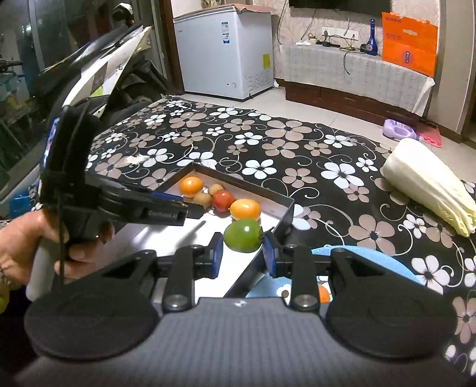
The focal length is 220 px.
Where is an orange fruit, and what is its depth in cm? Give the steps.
Location: (190, 186)
Endpoints: (181, 193), (199, 178)
Apparent span = sqrt((199 - 181)^2 + (193 - 178)^2) = 23 px
True span ≈ 3.4 cm
Distance from the camera = focal length * true span / apparent span = 220 * 3.4 / 23 = 32.5 cm
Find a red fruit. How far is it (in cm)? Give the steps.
Location: (222, 199)
Endpoints: (216, 209), (228, 192)
Apparent span = sqrt((228 - 216)^2 + (209 - 192)^2) = 21 px
True span ≈ 2.8 cm
Distance from the camera = focal length * true span / apparent span = 220 * 2.8 / 21 = 29.3 cm
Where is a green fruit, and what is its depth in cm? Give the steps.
Location: (243, 235)
Endpoints: (243, 219), (243, 252)
Apparent span = 252 - 219 = 33 px
True span ≈ 2.1 cm
Distance from the camera = focal length * true span / apparent span = 220 * 2.1 / 33 = 14.0 cm
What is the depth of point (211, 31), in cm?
155.4
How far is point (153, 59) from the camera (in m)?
2.025
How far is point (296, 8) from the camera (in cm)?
154.2
